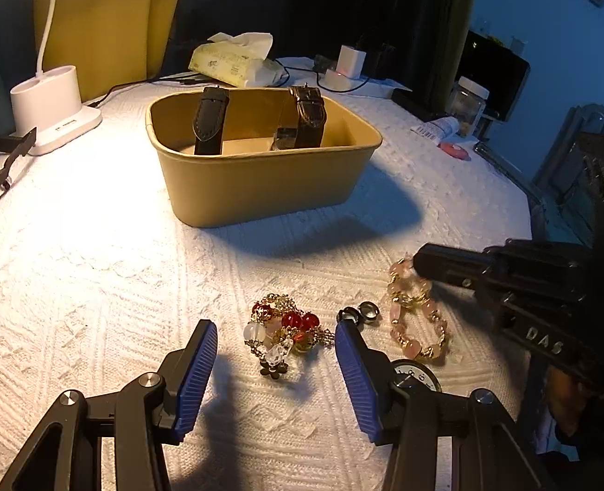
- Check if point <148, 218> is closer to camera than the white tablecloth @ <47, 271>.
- no
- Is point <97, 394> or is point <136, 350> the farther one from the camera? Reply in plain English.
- I think point <136, 350>.
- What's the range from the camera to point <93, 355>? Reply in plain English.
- Somewhere near 4.0 inches.
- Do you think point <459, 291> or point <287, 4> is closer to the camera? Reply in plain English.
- Point <459, 291>, by the look of it.
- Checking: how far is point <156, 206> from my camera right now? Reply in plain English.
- It's about 7.0 inches away.
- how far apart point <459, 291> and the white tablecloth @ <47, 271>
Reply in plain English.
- They're about 11.0 inches apart.
